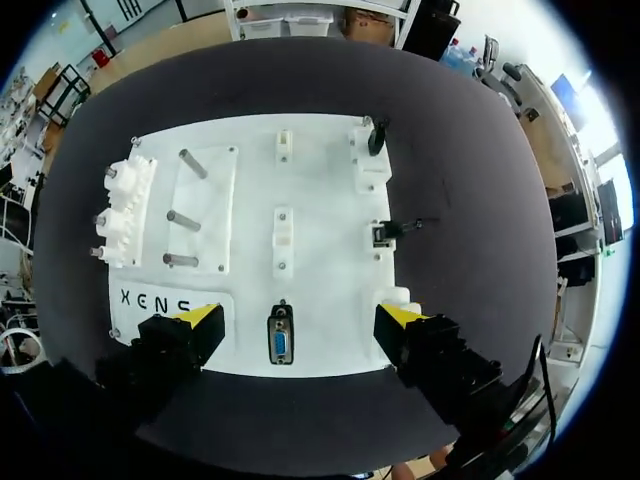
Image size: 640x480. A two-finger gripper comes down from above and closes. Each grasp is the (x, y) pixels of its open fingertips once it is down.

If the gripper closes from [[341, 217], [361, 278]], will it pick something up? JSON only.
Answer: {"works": false, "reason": "misses"}

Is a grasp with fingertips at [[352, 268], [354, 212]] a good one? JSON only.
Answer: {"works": false, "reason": "slips"}

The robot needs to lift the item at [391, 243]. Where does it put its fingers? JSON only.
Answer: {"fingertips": [[352, 239], [402, 238]]}

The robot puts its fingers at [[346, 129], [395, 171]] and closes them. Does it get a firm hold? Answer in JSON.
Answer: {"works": true}

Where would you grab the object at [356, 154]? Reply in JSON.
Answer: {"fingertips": [[344, 150], [398, 152]]}

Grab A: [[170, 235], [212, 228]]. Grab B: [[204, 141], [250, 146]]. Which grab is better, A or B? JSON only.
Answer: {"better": "A", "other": "slips"}

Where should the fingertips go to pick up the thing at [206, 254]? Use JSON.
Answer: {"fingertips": [[155, 221], [231, 226]]}

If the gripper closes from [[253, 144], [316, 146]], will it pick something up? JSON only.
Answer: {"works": true}

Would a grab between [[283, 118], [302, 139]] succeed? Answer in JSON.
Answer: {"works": false, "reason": "slips"}

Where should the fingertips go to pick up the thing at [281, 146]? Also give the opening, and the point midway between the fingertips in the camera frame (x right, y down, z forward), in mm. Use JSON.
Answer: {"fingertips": [[266, 144], [303, 144]], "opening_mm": 35, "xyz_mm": [-22, -83, 185]}

